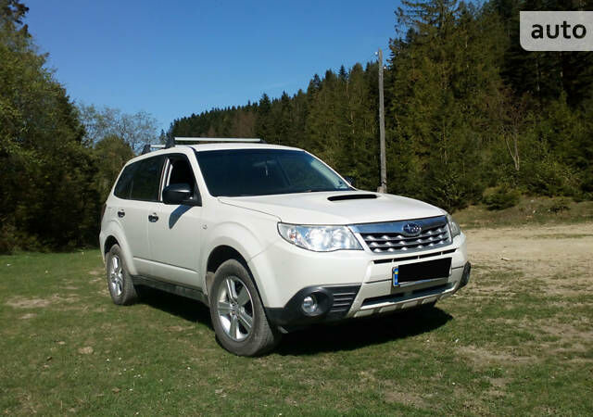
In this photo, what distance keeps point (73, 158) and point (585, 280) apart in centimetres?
2890

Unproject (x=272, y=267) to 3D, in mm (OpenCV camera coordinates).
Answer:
(-185, 460, 4363)

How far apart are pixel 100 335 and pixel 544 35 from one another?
4052cm

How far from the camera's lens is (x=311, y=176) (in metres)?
6.03

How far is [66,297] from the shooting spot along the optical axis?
808 centimetres

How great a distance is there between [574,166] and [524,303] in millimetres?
16525

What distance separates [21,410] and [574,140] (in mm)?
21355

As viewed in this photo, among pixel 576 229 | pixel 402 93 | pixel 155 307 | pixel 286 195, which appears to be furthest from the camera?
pixel 402 93

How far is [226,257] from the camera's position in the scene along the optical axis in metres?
5.00

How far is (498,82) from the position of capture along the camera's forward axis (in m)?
38.1

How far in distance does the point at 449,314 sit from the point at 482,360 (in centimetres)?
155

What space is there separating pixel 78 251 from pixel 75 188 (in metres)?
3.82

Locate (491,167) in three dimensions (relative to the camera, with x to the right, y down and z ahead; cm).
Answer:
(813, -172, 2323)

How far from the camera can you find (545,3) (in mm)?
36719

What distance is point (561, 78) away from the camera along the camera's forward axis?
37.7 metres

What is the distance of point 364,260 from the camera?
422cm

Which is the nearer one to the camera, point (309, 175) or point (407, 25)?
point (309, 175)

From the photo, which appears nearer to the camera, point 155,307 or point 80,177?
point 155,307

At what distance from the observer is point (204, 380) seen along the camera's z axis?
4.18 meters

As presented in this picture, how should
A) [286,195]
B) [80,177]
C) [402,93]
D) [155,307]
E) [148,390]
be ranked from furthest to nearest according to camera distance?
[402,93] > [80,177] > [155,307] > [286,195] > [148,390]

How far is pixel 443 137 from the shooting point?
23.8m

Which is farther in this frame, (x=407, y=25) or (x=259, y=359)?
(x=407, y=25)

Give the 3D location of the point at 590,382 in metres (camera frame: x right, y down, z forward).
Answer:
(1.96, 1.16, 3.71)
